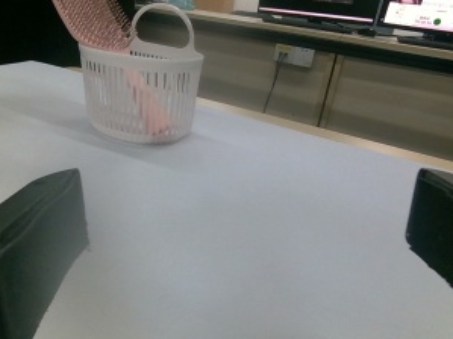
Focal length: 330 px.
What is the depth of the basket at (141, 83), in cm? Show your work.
True size ≈ 12.8 cm
Edges: (83, 82), (201, 68)
Apparent size = √((201 − 83)² + (82 − 68)²) = 119 px
Depth = focal length × true size / apparent size = 330 × 12.8 / 119 = 35.5 cm
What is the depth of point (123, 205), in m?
0.259
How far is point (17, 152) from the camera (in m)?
0.316
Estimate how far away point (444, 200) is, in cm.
7.6
